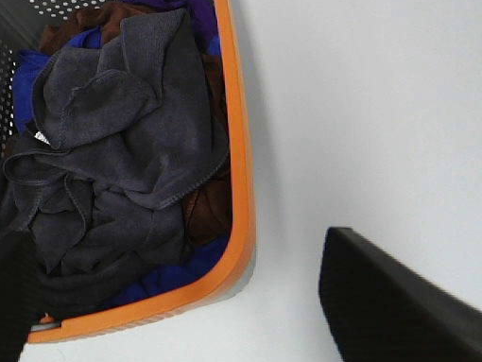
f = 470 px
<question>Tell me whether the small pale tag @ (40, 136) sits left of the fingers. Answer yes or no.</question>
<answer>Yes</answer>
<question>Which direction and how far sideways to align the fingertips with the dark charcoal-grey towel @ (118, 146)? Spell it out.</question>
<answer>Left forty-eight millimetres</answer>
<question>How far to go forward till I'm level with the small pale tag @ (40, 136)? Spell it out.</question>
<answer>Two hundred ninety-eight millimetres</answer>
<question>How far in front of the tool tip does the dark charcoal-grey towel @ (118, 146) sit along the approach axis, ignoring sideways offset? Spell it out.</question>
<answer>Two hundred seventy-nine millimetres</answer>
